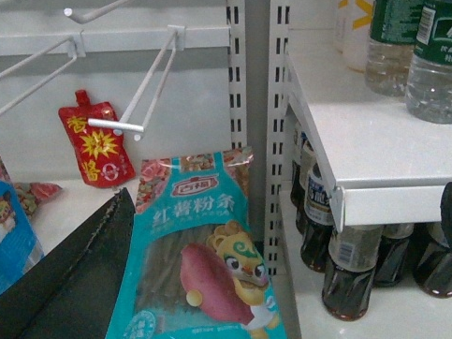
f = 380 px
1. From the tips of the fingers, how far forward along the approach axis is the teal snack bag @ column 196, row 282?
8.3 in more.
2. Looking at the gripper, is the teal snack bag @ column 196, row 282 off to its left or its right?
Easy: left.
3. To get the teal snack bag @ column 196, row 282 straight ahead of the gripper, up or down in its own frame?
Move down.
